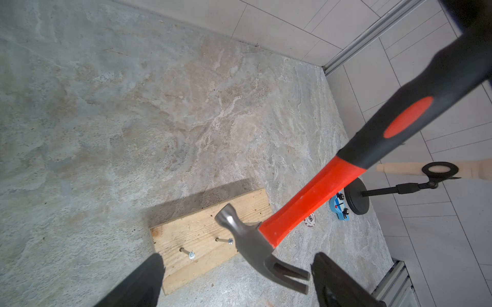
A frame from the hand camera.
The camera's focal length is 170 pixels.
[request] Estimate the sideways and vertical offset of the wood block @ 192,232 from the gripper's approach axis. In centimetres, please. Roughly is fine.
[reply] 6 left / 10 down
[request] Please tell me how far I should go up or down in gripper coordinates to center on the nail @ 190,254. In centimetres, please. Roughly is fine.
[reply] 10 down
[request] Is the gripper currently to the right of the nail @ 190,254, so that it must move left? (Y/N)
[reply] Y.
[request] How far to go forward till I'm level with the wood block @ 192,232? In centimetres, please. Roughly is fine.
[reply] 11
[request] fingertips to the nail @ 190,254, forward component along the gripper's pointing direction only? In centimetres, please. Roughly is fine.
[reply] 8
